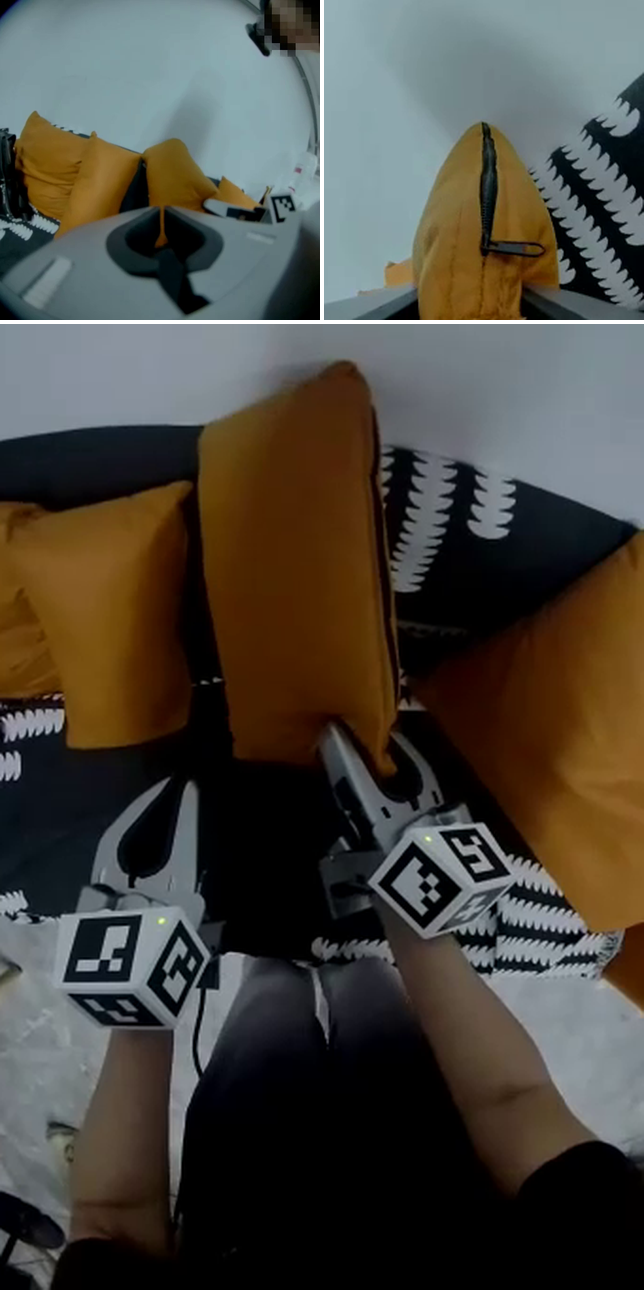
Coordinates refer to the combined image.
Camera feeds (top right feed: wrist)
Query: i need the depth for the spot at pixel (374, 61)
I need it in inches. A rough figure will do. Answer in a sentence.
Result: The spot at pixel (374, 61) sits 16 in from the camera.
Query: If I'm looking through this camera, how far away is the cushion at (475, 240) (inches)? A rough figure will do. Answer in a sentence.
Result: Looking through the camera, the cushion at (475, 240) is about 3 in away.
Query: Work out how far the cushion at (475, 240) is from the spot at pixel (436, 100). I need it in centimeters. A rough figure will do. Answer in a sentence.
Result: distance from the cushion at (475, 240) to the spot at pixel (436, 100) is roughly 35 cm
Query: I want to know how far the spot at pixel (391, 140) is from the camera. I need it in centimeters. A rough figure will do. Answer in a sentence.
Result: Looking through the camera, the spot at pixel (391, 140) is about 46 cm away.
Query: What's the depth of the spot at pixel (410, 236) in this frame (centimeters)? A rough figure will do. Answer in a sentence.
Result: Seen from the camera, the spot at pixel (410, 236) lies at a depth of 53 cm.
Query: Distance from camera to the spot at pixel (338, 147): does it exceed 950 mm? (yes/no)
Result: no
